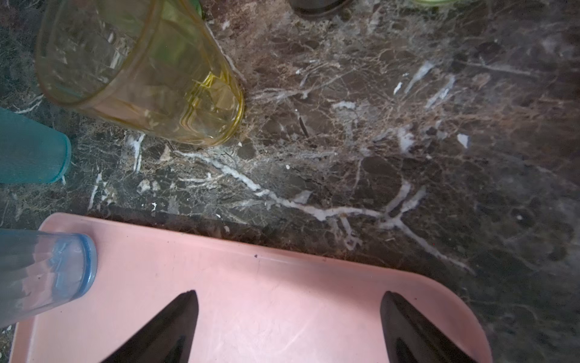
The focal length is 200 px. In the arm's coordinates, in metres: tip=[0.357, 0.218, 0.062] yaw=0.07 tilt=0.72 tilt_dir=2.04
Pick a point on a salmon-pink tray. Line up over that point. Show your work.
Salmon-pink tray: pixel (288, 306)
Where the gripper would land: (307, 281)
Offset right in the picture ≈ -0.014 m
Offset up in the picture ≈ -0.016 m
Picture right, in the arm's axes = (cos(yaw), sin(yaw)) = (cos(0.07), sin(0.07)) = (0.998, 0.070)
Picture up, in the arm's axes = (-sin(yaw), cos(yaw)) = (-0.070, 0.998)
Move = offset right × picture right + offset up × picture up = -0.014 × (0.998, 0.070) + (-0.016) × (-0.070, 0.998) = (-0.013, -0.017) m
Target = tip + move = (0.357, 0.218) + (-0.013, -0.017) = (0.344, 0.201) m
Length of the move = √((-0.013)² + (-0.017)²) = 0.021 m
Lined up to begin with (within 0.02 m)? 0.021 ≥ 0.02, so no
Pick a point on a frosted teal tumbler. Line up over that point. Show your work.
Frosted teal tumbler: pixel (45, 160)
Where the gripper would land: (307, 281)
Offset right in the picture ≈ -0.279 m
Offset up in the picture ≈ 0.102 m
Picture right, in the arm's axes = (cos(yaw), sin(yaw)) = (cos(0.07), sin(0.07)) = (0.998, 0.070)
Picture up, in the arm's axes = (-sin(yaw), cos(yaw)) = (-0.070, 0.998)
Move = offset right × picture right + offset up × picture up = -0.279 × (0.998, 0.070) + 0.102 × (-0.070, 0.998) = (-0.286, 0.082) m
Target = tip + move = (0.357, 0.218) + (-0.286, 0.082) = (0.071, 0.300) m
Length of the move = √((-0.286)² + 0.082²) = 0.298 m
Lined up to begin with (within 0.02 m)? 0.298 ≥ 0.02, so no
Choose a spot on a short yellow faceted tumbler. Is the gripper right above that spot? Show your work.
Short yellow faceted tumbler: pixel (131, 63)
Where the gripper would land: (307, 281)
Offset right in the picture ≈ -0.049 m
Offset up in the picture ≈ 0.095 m
Picture right, in the arm's axes = (cos(yaw), sin(yaw)) = (cos(0.07), sin(0.07)) = (0.998, 0.070)
Picture up, in the arm's axes = (-sin(yaw), cos(yaw)) = (-0.070, 0.998)
Move = offset right × picture right + offset up × picture up = -0.049 × (0.998, 0.070) + 0.095 × (-0.070, 0.998) = (-0.056, 0.091) m
Target = tip + move = (0.357, 0.218) + (-0.056, 0.091) = (0.301, 0.309) m
Length of the move = √((-0.056)² + 0.091²) = 0.107 m
Lined up (within 0.02 m)? 0.107 ≥ 0.02, so no
